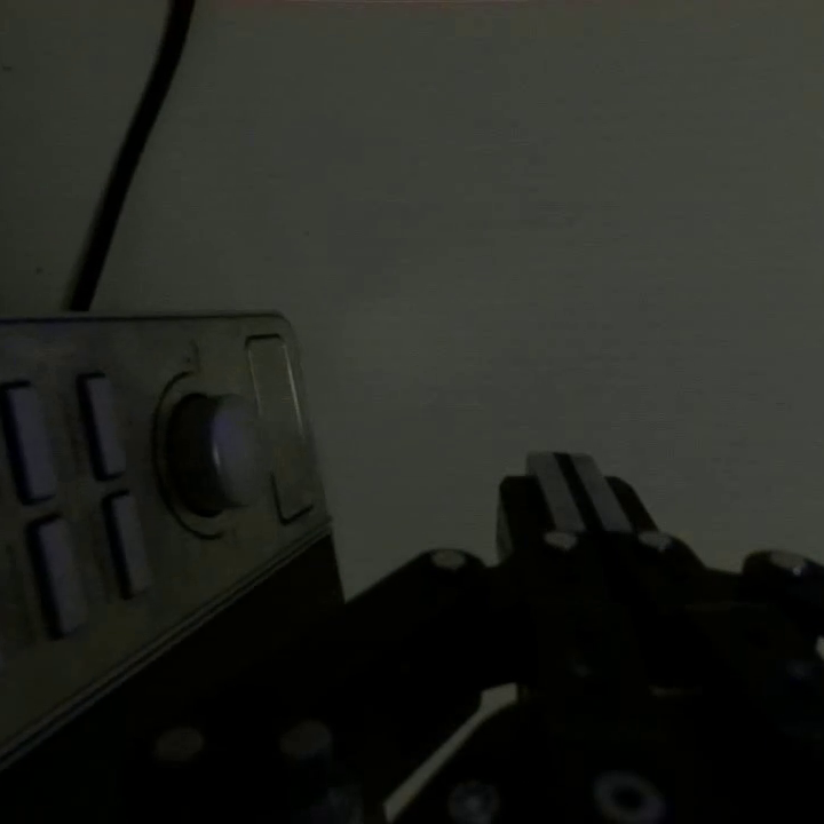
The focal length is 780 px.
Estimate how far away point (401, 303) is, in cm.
28.7
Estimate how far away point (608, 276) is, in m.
0.266
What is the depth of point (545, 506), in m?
0.139
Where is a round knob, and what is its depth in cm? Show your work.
Position in the image: (218, 448)
Endpoints: (201, 395), (230, 508)
Apparent span = sqrt((230 - 201)^2 + (508 - 395)^2) = 117 px
Actual span ≈ 3.1 cm
Distance = focal length * actual span / apparent span = 780 * 3.1 / 117 = 20.7 cm
